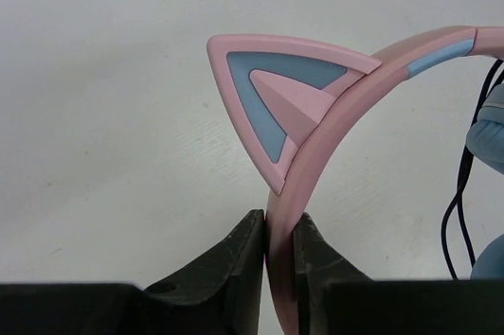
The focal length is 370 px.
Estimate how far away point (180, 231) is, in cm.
38.0
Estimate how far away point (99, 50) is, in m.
0.377
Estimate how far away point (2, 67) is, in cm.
35.6
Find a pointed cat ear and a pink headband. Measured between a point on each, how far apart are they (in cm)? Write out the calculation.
Pointed cat ear: at (279, 82), depth ≈ 11.3 cm
Pink headband: at (315, 116), depth ≈ 11.7 cm
Gap across the image ≈ 1.5 cm
Depth gap = 11.7 - 11.3 = 0.4 cm
Distance = √(gap across the image² + depth gap²) = √(1.5² + 0.4²) = 1.6 cm
